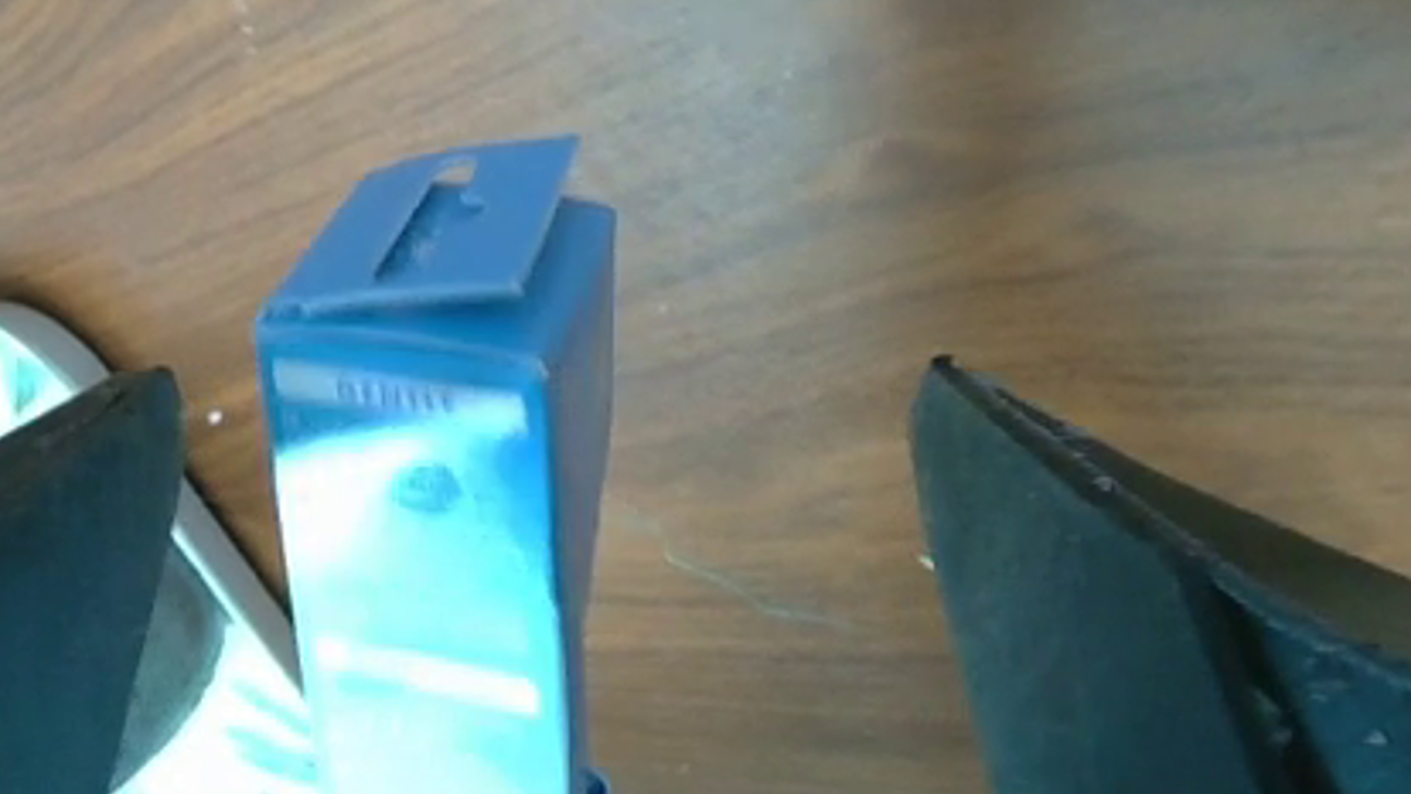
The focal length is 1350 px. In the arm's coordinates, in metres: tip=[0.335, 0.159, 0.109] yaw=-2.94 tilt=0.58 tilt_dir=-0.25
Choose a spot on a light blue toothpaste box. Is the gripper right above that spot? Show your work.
Light blue toothpaste box: at (434, 342)
Spot straight below the gripper: (542, 389)
Gap right in the picture ≈ -0.004 m
Gap up in the picture ≈ 0.016 m
Picture right, in the arm's axes = (cos(yaw), sin(yaw)) = (cos(-2.94), sin(-2.94)) = (-0.980, -0.200)
Picture up, in the arm's axes = (-sin(yaw), cos(yaw)) = (0.200, -0.980)
Move = gap right × picture right + gap up × picture up = -0.004 × (-0.980, -0.200) + 0.016 × (0.200, -0.980) = (0.007, -0.015) m
New position = tip + move = (0.335, 0.159) + (0.007, -0.015) = (0.342, 0.144) m
Length of the move = √(0.007² + (-0.015)²) = 0.017 m
Lined up (within 0.02 m)? 0.017 < 0.02, so yes
